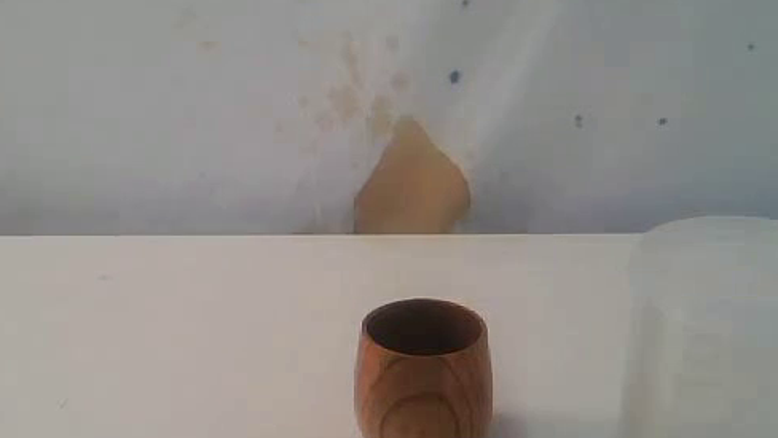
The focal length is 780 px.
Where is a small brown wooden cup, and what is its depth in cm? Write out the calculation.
Pixel: (423, 373)
Endpoints: (356, 386), (491, 386)
Apparent span = 491 − 356 = 135 px
True span ≈ 7.2 cm
Depth = focal length × true span / apparent span = 780 × 7.2 / 135 = 41.6 cm
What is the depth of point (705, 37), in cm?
67.7
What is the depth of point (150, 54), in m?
0.74
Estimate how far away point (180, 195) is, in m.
0.80
